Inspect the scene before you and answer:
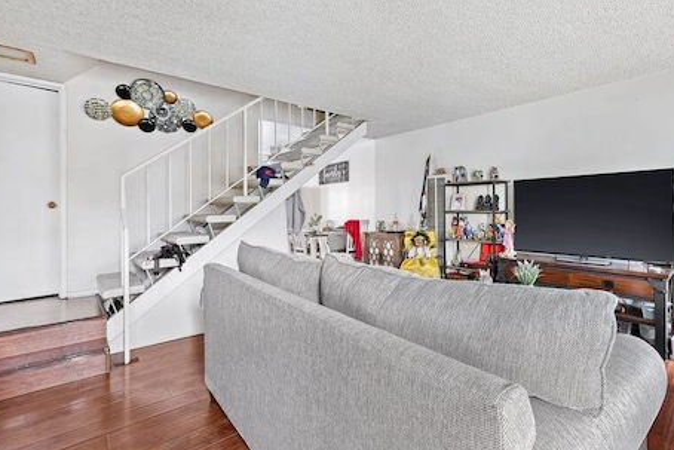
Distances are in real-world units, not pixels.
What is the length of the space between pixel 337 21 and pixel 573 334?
6.89 ft

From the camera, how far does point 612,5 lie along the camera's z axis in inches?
69.3

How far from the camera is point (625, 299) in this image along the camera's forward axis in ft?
8.08

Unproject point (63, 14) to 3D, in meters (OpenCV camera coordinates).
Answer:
(-1.50, -1.18, 2.28)

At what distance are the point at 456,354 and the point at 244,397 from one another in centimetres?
112

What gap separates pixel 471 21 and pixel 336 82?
4.39 feet

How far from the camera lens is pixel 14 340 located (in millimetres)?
2490

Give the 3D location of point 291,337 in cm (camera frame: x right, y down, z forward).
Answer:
(-13, 36, 117)

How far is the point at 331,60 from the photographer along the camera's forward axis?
8.78ft

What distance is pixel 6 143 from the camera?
11.6 feet

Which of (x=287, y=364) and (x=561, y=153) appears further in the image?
(x=561, y=153)

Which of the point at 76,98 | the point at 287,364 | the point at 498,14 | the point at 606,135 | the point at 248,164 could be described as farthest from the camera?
the point at 248,164

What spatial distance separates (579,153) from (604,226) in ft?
2.63

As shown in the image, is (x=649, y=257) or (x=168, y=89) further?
(x=168, y=89)

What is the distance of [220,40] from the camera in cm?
249

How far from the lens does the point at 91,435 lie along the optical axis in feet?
6.23

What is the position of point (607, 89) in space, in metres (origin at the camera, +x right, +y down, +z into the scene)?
(2.48, -1.23, 2.95)

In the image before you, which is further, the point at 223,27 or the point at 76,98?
the point at 76,98

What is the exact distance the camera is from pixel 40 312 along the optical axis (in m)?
3.05

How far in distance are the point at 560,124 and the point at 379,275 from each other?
3219mm

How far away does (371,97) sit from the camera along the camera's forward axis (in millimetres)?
3480

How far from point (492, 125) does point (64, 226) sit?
4457 mm

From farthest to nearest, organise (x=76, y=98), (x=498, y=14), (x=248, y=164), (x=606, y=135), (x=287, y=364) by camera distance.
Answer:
(x=248, y=164) > (x=76, y=98) > (x=606, y=135) > (x=498, y=14) > (x=287, y=364)
